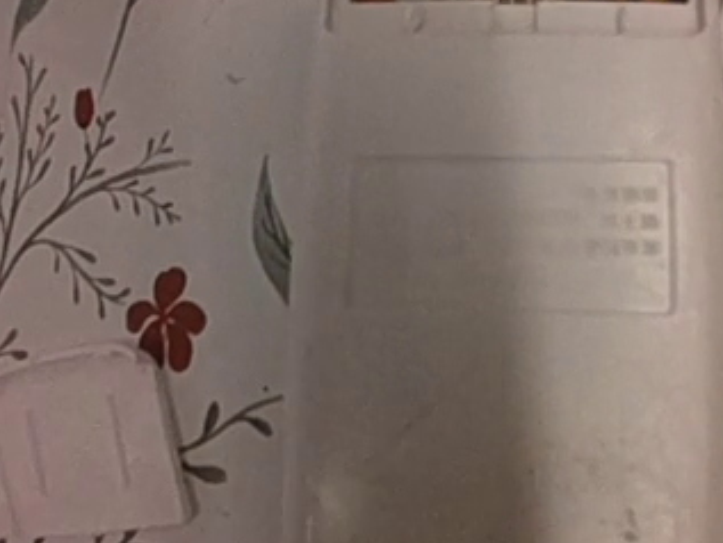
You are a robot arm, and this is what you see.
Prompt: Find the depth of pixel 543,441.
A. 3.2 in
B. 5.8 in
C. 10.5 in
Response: A

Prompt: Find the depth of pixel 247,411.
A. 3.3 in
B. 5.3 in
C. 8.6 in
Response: B

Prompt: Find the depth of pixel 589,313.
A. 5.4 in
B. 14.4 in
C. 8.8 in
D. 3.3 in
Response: D

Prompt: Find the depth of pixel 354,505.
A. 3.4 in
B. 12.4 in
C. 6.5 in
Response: A

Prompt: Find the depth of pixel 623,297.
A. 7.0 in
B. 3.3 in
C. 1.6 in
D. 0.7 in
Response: B

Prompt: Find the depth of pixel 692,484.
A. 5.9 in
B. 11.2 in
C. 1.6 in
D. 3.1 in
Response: D

